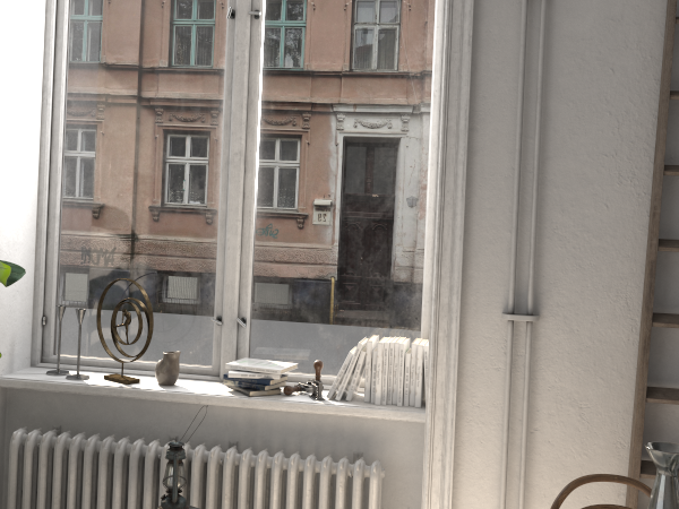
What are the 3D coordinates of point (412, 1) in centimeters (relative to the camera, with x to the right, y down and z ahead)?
(30, -104, 408)

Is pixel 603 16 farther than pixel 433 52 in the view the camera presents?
No

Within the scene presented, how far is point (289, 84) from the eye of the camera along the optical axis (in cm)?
420

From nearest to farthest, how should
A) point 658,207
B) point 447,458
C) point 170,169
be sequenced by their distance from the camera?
point 658,207 < point 447,458 < point 170,169

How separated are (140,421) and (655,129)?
91.3 inches

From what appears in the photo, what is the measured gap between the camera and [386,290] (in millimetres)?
4173

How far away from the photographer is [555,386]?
3.56 meters

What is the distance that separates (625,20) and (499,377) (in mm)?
1329

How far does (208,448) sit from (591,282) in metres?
1.67

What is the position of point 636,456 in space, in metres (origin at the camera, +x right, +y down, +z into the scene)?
(1.00, 0.68, 3.41)

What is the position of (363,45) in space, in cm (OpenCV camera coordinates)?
(10, -87, 413)

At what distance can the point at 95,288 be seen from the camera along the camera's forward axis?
4.42 m

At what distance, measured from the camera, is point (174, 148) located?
432 centimetres

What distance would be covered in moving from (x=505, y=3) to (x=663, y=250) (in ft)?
3.36

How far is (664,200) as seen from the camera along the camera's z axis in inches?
136

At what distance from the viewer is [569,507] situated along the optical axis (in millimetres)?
3571

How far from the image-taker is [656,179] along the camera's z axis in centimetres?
335

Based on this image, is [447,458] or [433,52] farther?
[433,52]

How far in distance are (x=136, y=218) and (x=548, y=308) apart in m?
1.85

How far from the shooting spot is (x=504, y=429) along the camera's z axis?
356 centimetres

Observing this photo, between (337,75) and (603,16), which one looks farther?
(337,75)

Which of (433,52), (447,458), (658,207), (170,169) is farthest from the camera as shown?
(170,169)

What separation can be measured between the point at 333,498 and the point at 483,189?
138 centimetres
